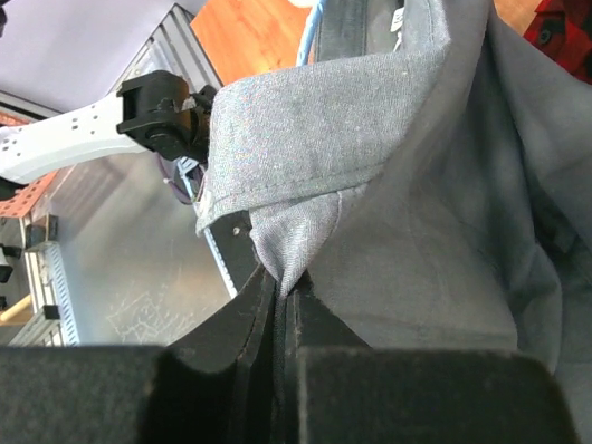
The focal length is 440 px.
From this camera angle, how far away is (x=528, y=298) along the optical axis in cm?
33.0

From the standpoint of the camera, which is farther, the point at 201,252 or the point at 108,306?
the point at 108,306

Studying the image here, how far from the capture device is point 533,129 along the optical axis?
29.3 cm

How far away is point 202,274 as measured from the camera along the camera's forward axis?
0.59 meters

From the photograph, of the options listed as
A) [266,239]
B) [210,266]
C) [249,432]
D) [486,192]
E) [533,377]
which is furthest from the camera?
[210,266]

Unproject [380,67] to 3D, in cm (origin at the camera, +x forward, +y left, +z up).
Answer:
(13.2, -2.6, 4.7)

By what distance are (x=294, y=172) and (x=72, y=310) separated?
77.1 centimetres

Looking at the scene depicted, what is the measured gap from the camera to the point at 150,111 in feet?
1.57

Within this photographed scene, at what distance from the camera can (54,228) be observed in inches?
33.56

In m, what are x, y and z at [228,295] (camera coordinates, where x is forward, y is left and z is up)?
(0.553, 0.085, -0.093)

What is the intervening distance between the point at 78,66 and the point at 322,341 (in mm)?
828

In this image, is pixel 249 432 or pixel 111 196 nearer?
pixel 249 432

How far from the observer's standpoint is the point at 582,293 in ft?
1.07

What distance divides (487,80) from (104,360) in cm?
31.8

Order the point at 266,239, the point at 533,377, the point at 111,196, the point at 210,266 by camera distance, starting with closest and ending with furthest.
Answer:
the point at 533,377
the point at 266,239
the point at 210,266
the point at 111,196

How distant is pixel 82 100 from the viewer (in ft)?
2.65

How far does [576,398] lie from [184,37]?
707 millimetres

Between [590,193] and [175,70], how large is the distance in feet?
2.03

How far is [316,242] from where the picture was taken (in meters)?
0.12

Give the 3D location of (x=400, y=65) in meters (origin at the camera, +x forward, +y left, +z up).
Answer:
(0.132, -0.032, 0.048)

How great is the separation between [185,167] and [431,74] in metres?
0.56

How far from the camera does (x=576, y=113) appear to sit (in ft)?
0.91

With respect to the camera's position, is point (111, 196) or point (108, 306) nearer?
point (108, 306)
